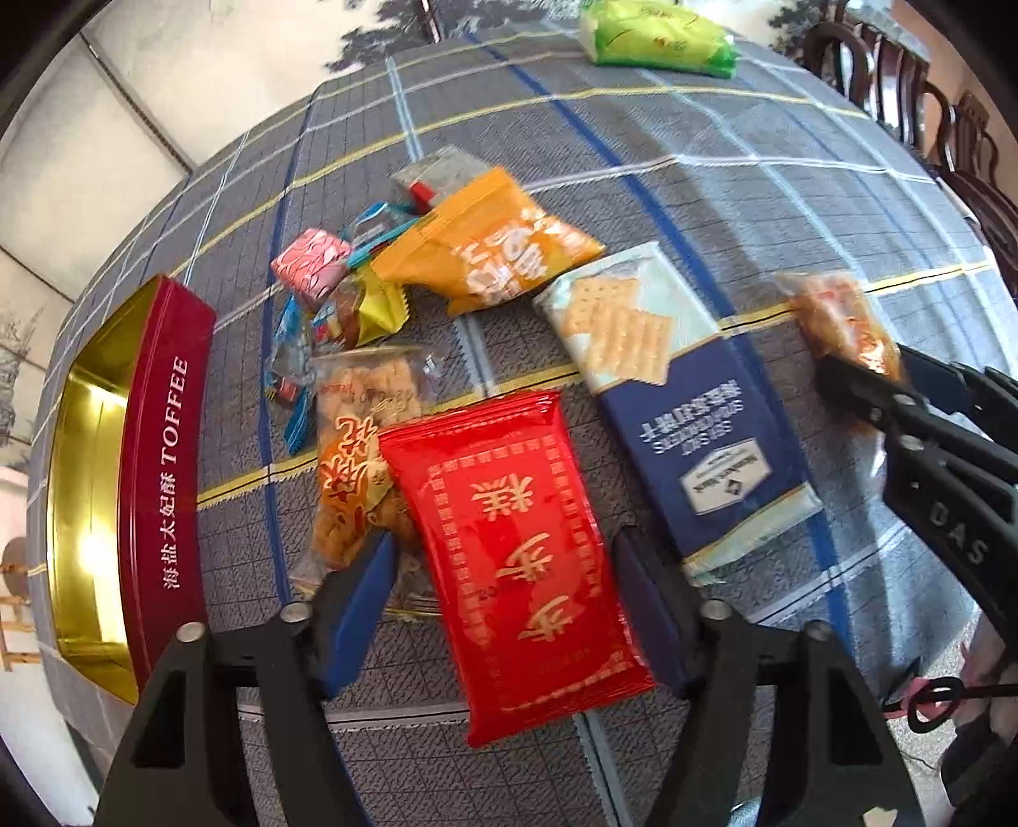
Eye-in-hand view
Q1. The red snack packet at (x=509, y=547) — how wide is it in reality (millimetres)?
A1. 48 mm

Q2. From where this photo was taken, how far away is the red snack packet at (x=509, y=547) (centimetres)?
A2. 10.5 cm

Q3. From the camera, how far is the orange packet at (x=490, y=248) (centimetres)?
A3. 12.1 cm

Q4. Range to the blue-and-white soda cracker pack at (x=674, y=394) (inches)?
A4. 4.6 in

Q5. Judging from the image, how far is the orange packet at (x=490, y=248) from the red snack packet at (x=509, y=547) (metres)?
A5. 0.095 m

